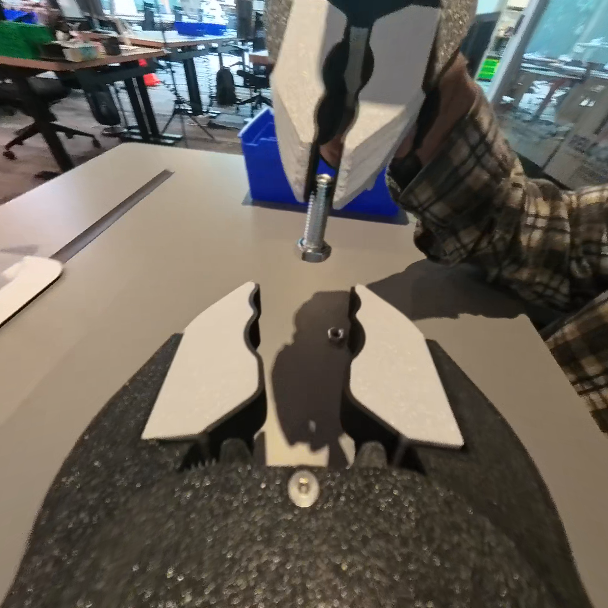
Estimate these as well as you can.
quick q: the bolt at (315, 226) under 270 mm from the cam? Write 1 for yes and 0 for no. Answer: 1
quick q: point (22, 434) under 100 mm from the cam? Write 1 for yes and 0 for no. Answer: 0
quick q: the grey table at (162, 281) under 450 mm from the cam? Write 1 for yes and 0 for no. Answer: 1
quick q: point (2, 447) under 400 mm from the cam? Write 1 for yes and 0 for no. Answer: 1
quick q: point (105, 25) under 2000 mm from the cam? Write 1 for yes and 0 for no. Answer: 0
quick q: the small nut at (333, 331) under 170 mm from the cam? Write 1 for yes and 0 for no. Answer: 0
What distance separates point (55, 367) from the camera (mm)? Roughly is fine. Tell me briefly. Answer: Seen from the camera, point (55, 367) lies at a depth of 238 mm.
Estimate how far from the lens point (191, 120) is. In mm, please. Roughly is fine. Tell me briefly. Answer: The range from the camera to point (191, 120) is 3384 mm.
